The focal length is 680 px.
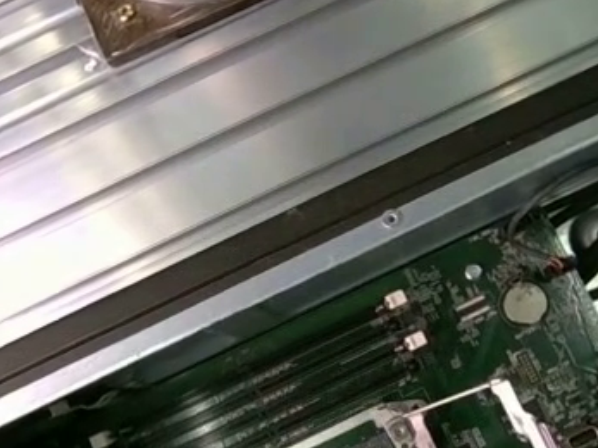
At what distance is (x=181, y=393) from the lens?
32.1 cm

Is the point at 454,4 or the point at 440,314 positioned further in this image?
the point at 454,4

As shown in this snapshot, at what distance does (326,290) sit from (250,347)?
0.154ft

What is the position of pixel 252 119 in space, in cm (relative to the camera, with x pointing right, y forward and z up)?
(-2.4, 37.0, 5.4)

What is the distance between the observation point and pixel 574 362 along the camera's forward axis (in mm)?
304

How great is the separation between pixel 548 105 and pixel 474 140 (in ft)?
0.071

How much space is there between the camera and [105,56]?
1.246 feet

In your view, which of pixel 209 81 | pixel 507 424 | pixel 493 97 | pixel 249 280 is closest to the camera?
pixel 249 280

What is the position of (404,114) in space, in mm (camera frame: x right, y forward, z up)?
(55, 358, 56)

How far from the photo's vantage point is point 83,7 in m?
0.386

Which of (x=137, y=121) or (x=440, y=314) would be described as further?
(x=137, y=121)

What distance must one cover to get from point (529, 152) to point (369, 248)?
4.9cm

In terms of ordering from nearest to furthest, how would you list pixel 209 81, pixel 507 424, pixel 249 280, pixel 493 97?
pixel 249 280 < pixel 507 424 < pixel 493 97 < pixel 209 81

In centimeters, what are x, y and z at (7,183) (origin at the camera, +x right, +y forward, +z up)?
(-15.3, 37.9, 2.0)

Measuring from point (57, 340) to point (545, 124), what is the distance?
0.139 meters

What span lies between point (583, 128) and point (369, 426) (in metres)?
0.182

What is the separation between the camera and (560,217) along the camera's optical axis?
0.330 m

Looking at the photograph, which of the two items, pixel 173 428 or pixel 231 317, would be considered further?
pixel 173 428

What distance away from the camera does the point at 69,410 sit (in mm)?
293

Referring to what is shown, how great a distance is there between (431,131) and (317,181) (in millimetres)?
64

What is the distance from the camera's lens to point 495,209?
292mm

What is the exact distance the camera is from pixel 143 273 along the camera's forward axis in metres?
0.358

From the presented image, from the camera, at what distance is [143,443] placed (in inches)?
12.47
